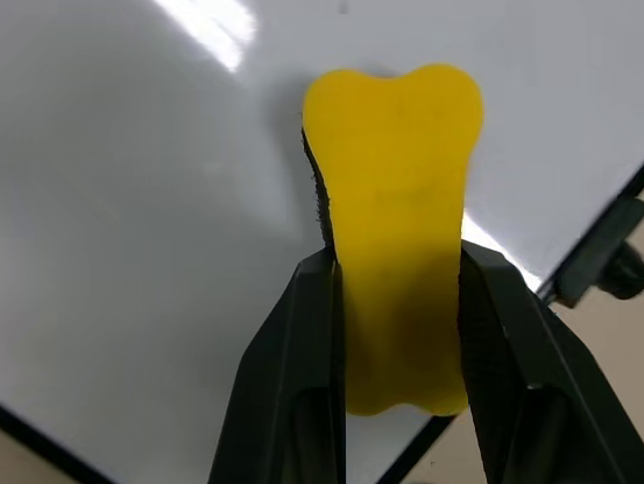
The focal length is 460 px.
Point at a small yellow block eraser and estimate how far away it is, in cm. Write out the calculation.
Position in the image: (391, 142)
Endpoints: (392, 78), (392, 405)
Size in pixels = 405 - 78 = 327 px
True size ≈ 6.3 cm
Depth = focal length × true size / size in pixels = 460 × 6.3 / 327 = 8.9 cm
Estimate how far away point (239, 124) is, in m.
0.10
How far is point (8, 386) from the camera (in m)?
0.10
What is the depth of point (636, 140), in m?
0.12
